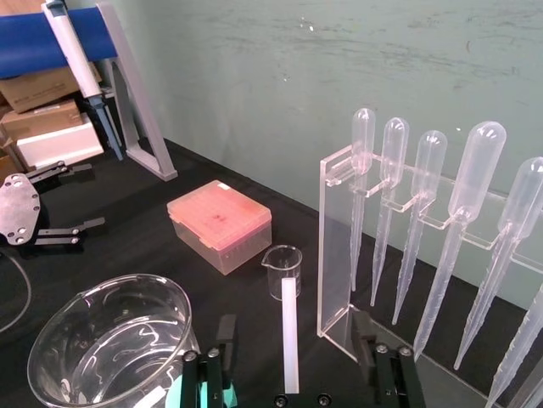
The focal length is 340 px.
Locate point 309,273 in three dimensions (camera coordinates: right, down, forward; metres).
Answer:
(0.041, 0.075, 0.394)

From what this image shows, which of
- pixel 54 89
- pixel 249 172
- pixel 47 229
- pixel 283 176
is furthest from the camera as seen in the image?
pixel 54 89

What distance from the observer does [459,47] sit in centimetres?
49.7

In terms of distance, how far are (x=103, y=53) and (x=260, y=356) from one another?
48.7 cm

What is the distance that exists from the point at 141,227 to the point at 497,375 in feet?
1.45

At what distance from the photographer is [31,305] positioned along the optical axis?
38.0 cm

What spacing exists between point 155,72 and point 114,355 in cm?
120.9

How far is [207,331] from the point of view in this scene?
33.7 cm

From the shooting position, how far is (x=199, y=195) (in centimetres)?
45.1

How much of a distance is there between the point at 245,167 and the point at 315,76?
0.44 metres

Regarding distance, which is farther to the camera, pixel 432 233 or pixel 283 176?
pixel 283 176

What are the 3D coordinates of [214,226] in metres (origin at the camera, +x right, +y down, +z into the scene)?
(-0.071, 0.020, 0.394)

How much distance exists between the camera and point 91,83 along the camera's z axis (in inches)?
18.57

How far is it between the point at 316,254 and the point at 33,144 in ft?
5.01

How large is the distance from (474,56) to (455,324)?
1.288 feet

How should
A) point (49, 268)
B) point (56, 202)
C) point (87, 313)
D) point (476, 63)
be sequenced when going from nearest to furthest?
point (87, 313) < point (49, 268) < point (476, 63) < point (56, 202)

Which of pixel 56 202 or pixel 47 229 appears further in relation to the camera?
pixel 56 202

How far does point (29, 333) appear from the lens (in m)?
0.35

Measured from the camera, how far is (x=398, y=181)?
0.656ft

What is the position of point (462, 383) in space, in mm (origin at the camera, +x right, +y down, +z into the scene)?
(155, 143, 272)

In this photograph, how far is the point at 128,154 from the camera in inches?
26.92

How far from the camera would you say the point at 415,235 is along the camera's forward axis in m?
0.20

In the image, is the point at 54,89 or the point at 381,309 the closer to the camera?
the point at 381,309
